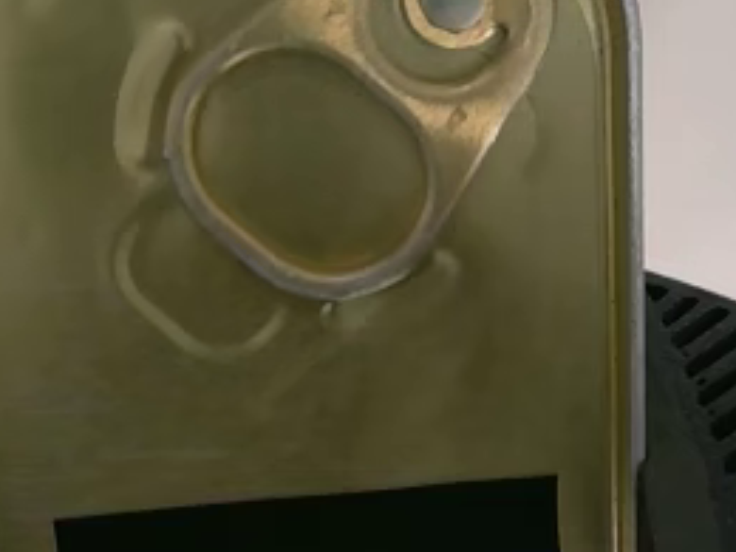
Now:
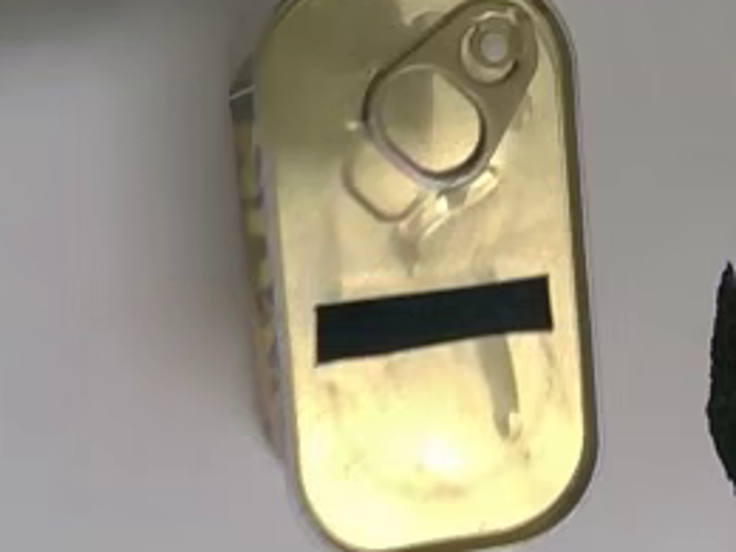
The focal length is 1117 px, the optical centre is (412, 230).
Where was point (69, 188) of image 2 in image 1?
hidden
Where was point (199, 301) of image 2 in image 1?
hidden
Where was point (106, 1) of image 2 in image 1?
out of view
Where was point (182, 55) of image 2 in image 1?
out of view
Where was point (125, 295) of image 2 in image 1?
hidden
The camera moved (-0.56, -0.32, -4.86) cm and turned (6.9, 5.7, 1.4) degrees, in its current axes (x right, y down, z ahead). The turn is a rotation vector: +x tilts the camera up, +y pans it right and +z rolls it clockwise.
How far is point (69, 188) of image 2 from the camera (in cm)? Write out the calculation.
Match in image 1: hidden, so can't triangulate
Estimated depth ≈ 21.2 cm
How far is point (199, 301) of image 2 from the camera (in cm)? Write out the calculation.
Match in image 1: hidden, so can't triangulate
Estimated depth ≈ 22.1 cm
